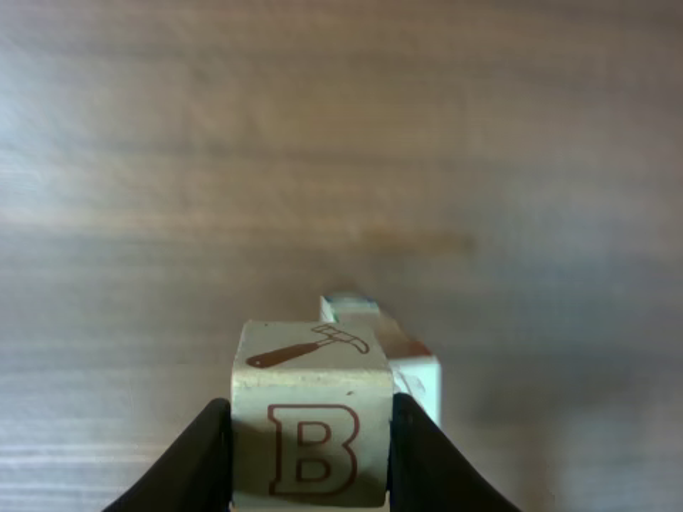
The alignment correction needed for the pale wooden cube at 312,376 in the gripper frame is 1 mm right and 14 mm up.
